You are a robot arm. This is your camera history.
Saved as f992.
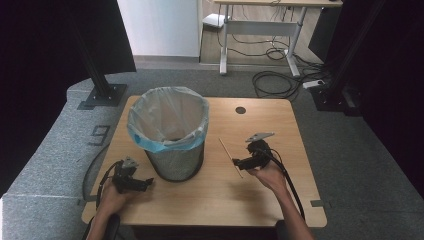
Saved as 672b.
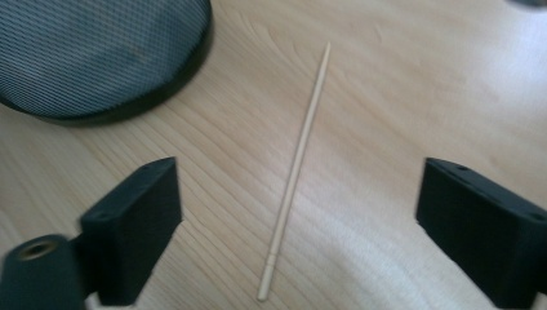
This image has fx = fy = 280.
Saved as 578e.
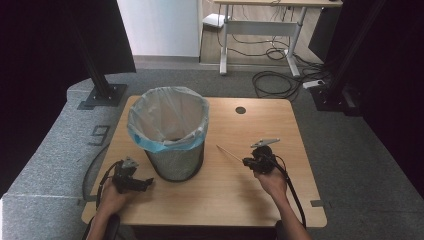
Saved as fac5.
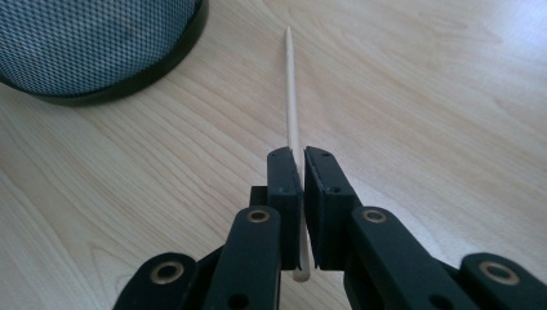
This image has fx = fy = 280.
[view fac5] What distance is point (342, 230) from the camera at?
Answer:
76 mm
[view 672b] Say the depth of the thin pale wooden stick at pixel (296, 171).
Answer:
187 mm
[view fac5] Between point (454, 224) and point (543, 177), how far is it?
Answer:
59 mm
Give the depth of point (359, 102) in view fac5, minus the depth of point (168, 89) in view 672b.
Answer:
-31 mm
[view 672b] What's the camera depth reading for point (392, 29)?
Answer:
241 mm
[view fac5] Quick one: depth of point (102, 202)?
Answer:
185 mm
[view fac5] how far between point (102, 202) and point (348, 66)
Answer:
195 mm
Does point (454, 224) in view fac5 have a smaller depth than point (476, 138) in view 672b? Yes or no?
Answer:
yes
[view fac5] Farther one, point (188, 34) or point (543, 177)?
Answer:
point (188, 34)
